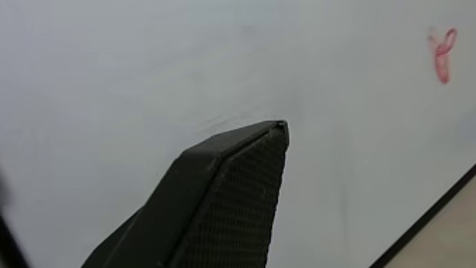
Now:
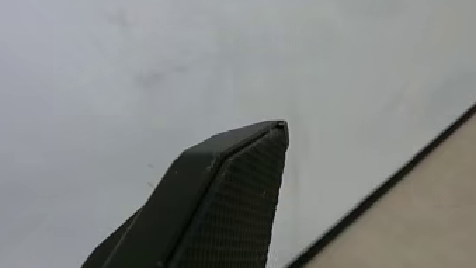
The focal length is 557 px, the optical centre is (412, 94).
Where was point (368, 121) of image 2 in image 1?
[407, 156]
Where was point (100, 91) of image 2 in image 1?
[174, 143]
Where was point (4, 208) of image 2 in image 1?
hidden
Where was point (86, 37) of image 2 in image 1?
[162, 95]
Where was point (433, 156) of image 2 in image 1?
[468, 187]
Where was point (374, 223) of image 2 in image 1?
[416, 253]
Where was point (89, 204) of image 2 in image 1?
hidden
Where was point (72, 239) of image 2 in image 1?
out of view
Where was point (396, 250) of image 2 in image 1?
out of view
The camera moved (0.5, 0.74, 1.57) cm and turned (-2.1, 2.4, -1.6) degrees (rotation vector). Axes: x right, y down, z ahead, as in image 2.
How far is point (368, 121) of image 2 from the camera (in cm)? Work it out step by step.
In image 1: (407, 156)
Lens distortion: small
With the camera's turn undone = (407, 156) rotated by (2.1, -2.4, 1.6) degrees = (382, 135)
Shift in x = 382 − 368 = 14 px
Pixels from centre = 382 − 412 = -30 px
Depth = (focal length × move right − pixels from centre × move ahead) ÷ shift = (557 × 0.5 − (-30) × 1.57) ÷ 14 = (278.5 − (-47.1)) ÷ 14 = 325.6 ÷ 14 = 23.3 cm
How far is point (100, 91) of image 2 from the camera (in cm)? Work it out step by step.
In image 1: (174, 143)
Lens distortion: small
With the camera's turn undone = (174, 143) rotated by (2.1, -2.4, 1.6) degrees = (145, 116)
Shift in x = 145 − 100 = 45 px
Pixels from centre = 145 − 412 = -267 px
Depth = (focal length × move right − pixels from centre × move ahead) ÷ shift = (557 × 0.5 − (-267) × 1.57) ÷ 45 = (278.5 − (-419.19)) ÷ 45 = 697.69 ÷ 45 = 15.5 cm
